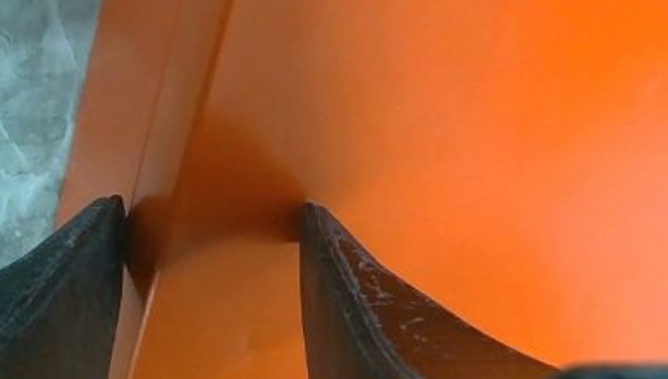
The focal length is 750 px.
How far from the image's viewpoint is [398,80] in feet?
0.476

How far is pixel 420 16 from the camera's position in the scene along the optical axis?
0.460ft

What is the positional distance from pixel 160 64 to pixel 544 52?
3.18 inches

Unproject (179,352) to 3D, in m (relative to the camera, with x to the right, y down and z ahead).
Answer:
(-0.032, 0.033, 0.151)

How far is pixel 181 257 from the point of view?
0.139m

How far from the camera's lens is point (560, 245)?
0.642ft

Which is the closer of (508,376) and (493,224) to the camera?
(508,376)

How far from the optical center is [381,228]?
0.162 meters

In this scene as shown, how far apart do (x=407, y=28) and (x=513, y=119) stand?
3.9cm

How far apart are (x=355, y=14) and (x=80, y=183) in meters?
0.085

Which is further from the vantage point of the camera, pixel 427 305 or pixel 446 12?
pixel 446 12

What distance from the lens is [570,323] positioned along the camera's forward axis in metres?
0.214

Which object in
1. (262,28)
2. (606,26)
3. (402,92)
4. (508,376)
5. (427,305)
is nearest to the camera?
(508,376)

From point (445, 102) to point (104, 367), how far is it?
3.27 inches

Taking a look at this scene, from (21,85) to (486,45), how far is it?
0.355 ft

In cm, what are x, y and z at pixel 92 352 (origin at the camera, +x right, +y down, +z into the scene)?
(-3.7, 2.5, 11.3)

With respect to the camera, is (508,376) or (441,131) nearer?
(508,376)

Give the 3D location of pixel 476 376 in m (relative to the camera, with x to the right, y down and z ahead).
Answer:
(0.013, 0.017, 0.072)

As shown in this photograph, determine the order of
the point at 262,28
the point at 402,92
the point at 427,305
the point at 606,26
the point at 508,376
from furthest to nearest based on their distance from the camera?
the point at 606,26
the point at 402,92
the point at 262,28
the point at 427,305
the point at 508,376

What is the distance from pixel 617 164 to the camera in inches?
7.56

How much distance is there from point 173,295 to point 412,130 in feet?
0.190

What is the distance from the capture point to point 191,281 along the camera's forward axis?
14.3 centimetres

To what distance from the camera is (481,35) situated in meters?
0.150
